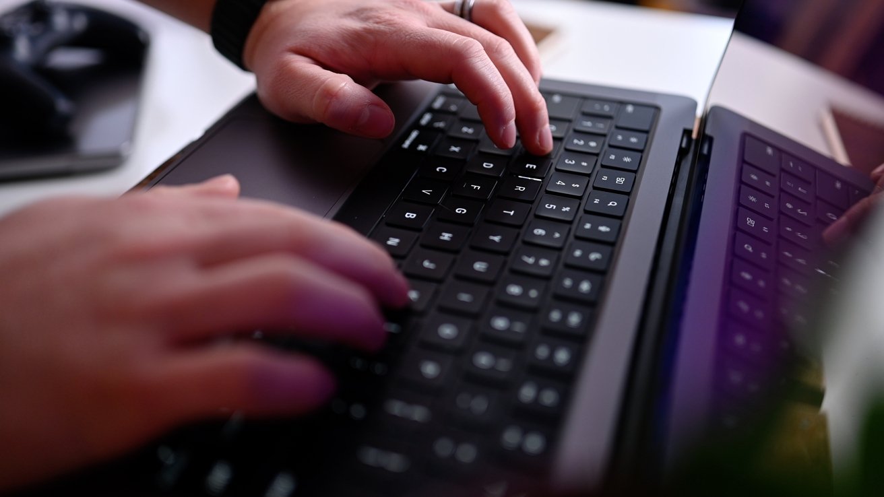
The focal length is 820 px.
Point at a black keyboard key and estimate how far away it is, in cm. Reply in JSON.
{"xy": [384, 465], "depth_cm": 18.5}
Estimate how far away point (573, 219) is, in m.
0.24
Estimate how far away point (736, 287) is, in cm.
22.5
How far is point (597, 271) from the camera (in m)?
0.22
